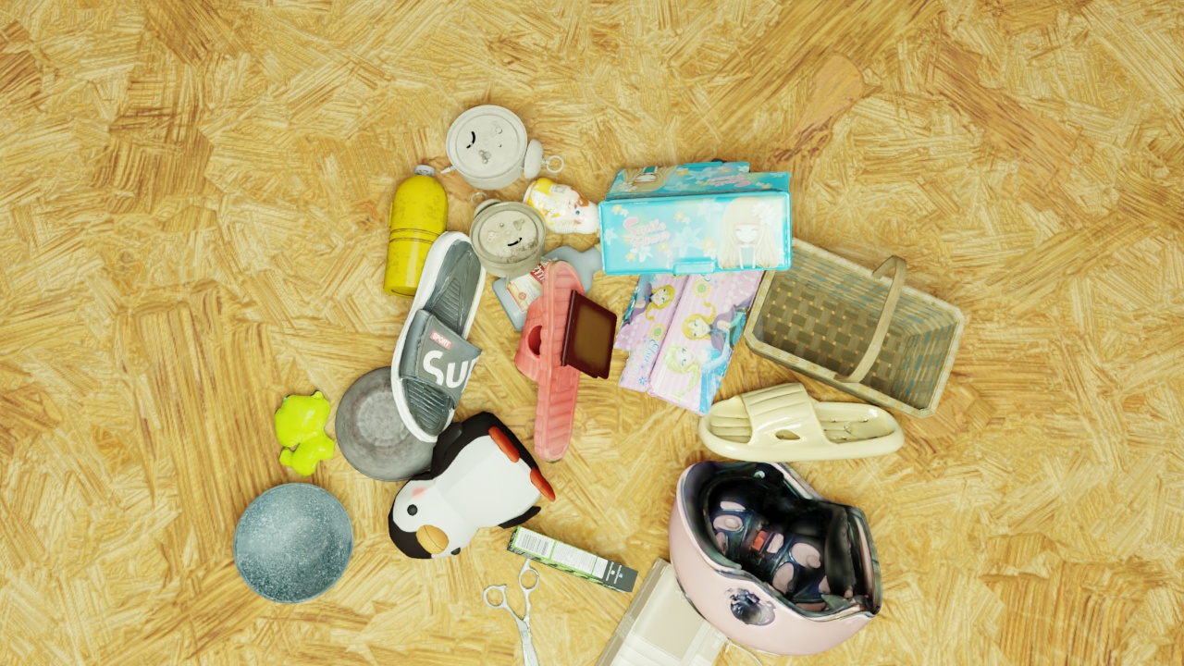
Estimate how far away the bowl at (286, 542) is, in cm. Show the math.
Edge pixels: (293, 482), (293, 603)
Physical size ≈ 14.3 cm
Size in pixels = 603 - 482 = 121 px
Focal length ≈ 850 px
Depth = focal length × physical size / size in pixels = 850 × 14.3 / 121 = 100.5 cm
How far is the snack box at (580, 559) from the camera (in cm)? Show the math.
Edge pixels: (510, 537), (634, 584)
Physical size ≈ 15.7 cm
Size in pixels = √((634 - 510)² + (584 - 537)²) = 133 px
Depth = focal length × physical size / size in pixels = 850 × 15.7 / 133 = 100.3 cm
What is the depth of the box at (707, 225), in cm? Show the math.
Edge pixels: (599, 222), (791, 214)
Physical size ≈ 23.2 cm
Size in pixels = √((791 - 599)² + (222 - 214)²) = 192 px
Depth = focal length × physical size / size in pixels = 850 × 23.2 / 192 = 102.7 cm
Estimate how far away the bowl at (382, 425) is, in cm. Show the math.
Edge pixels: (351, 384), (407, 479)
Physical size ≈ 13.4 cm
Size in pixels = √((407 - 351)² + (479 - 384)²) = 110 px
Depth = focal length × physical size / size in pixels = 850 × 13.4 / 110 = 103.5 cm
